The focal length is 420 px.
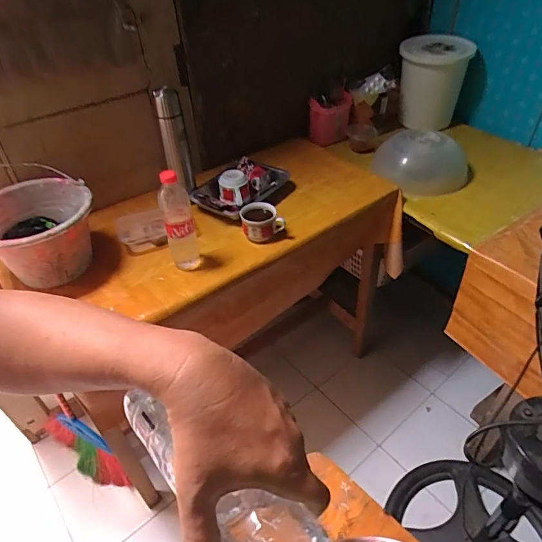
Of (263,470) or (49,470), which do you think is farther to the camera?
(49,470)

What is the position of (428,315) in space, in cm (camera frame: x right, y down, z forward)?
(63.2, 18.0, 168.3)

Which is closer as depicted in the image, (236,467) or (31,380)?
(236,467)

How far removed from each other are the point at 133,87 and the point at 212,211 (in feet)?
1.494

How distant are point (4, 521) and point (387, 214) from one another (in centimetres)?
146.2

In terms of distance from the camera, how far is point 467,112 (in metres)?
1.690

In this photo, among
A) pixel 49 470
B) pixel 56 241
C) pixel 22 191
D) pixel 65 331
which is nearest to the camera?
pixel 65 331

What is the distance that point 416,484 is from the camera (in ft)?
4.324

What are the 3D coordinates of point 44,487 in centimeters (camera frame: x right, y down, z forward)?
(-76.0, 72.6, 140.3)

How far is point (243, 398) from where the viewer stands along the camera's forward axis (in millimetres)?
273

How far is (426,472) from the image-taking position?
4.385 feet

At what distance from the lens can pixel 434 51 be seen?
5.038 feet

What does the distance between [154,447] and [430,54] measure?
66.20 inches

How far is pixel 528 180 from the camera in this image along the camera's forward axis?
1.312m

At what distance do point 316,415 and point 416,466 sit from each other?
37.0cm

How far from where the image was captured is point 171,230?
89.0cm

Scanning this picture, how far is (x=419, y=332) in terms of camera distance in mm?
1682

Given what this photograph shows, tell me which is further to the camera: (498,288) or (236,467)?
(498,288)

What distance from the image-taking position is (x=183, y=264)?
97.0cm

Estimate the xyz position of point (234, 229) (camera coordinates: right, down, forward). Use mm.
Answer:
(-94, -107, 1082)

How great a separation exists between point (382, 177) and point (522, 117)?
0.661 m

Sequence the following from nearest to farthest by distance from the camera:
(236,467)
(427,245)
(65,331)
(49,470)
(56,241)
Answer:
1. (236,467)
2. (65,331)
3. (56,241)
4. (49,470)
5. (427,245)

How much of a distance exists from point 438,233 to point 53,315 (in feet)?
3.324
